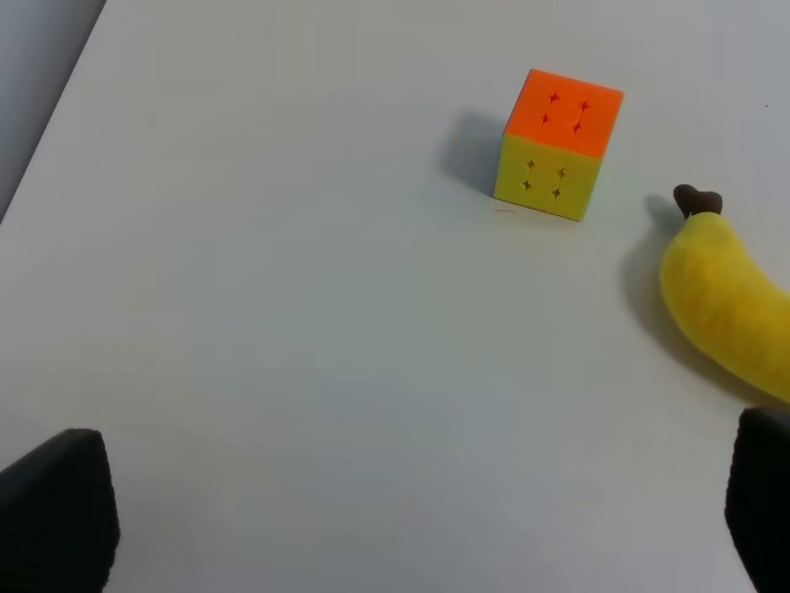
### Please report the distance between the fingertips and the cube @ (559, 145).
12.5 inches

